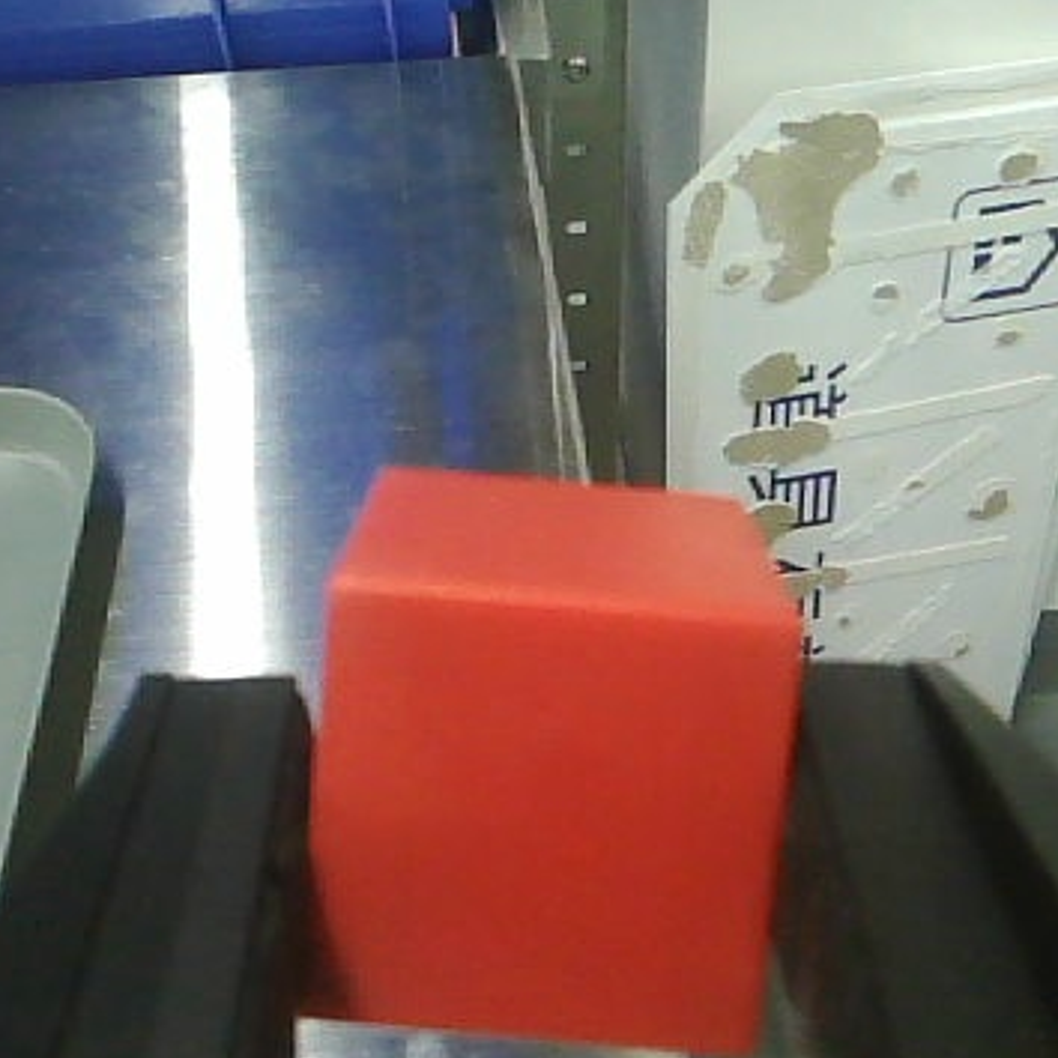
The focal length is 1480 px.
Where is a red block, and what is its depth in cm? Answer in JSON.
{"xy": [560, 718], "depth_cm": 9.8}
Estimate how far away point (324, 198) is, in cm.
49.9
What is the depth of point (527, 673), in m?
0.10
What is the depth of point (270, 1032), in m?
0.08
